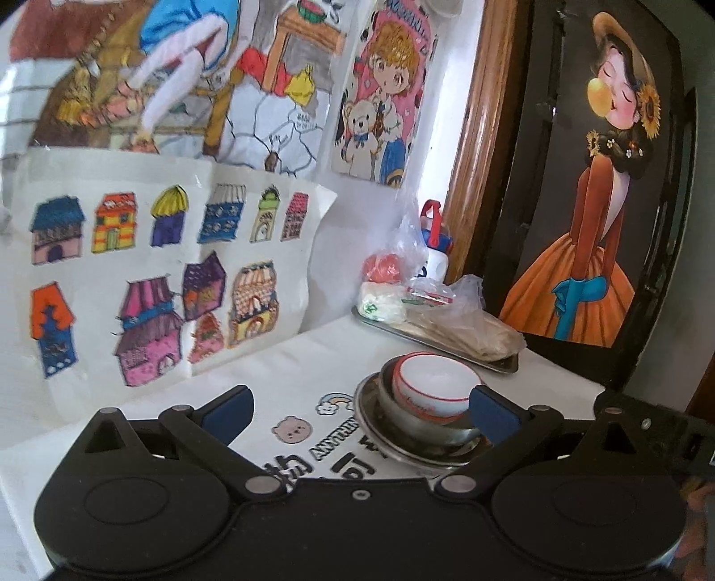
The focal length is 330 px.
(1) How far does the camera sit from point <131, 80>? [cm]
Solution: About 16.6 centimetres.
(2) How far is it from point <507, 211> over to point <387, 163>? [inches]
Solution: About 18.1 inches apart.
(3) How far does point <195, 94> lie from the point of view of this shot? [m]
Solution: 0.223 metres, roughly.
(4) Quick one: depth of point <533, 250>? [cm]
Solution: Point <533, 250> sits about 88.9 centimetres away.
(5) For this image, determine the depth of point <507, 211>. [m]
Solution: That's 0.839 metres.
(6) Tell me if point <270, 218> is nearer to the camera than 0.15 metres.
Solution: No.
